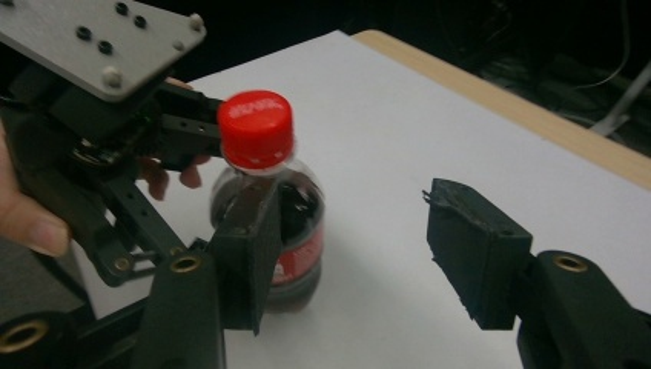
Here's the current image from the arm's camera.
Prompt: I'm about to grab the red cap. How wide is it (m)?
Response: around 0.029 meters

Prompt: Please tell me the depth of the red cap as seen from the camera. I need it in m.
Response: around 0.135 meters

